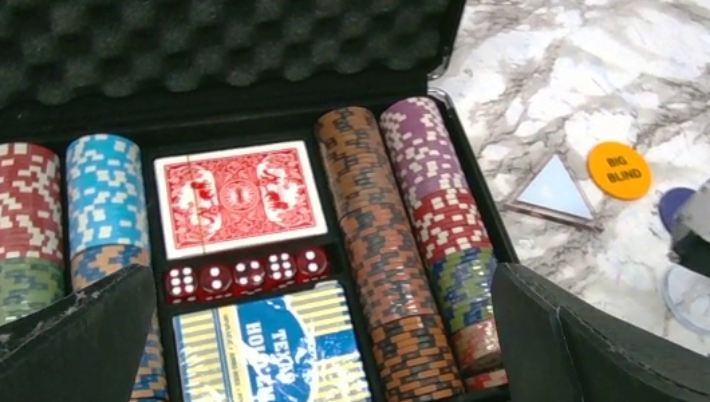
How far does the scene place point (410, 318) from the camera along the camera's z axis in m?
0.30

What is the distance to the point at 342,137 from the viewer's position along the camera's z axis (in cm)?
34.6

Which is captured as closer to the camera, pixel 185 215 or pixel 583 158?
pixel 185 215

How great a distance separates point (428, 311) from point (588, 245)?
15.3 centimetres

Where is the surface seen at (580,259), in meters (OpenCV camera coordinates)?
(0.151, 0.039, 0.387)

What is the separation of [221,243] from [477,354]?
150 mm

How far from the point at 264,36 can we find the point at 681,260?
0.804ft

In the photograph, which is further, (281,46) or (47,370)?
(281,46)

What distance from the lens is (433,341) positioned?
293 mm

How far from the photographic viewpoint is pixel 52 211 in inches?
11.95

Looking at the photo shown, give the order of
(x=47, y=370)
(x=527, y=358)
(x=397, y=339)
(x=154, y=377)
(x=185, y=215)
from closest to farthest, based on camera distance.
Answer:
1. (x=47, y=370)
2. (x=527, y=358)
3. (x=154, y=377)
4. (x=397, y=339)
5. (x=185, y=215)

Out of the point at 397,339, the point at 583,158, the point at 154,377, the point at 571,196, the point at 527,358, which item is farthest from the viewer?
the point at 583,158

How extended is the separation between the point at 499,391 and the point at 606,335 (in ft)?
0.69

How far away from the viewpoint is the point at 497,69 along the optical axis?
1.505ft

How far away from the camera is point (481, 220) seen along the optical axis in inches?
13.50

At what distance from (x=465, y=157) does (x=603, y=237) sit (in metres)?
0.12

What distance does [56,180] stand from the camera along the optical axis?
0.32m

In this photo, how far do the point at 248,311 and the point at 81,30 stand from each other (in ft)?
0.56

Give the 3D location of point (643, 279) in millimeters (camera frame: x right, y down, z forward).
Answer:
(193, 52, 387)

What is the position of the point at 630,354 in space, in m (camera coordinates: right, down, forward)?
(0.041, 0.023, 0.086)

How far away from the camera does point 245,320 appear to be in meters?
0.30

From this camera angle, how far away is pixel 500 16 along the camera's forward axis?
48.8 centimetres

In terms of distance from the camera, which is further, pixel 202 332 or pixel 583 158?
pixel 583 158
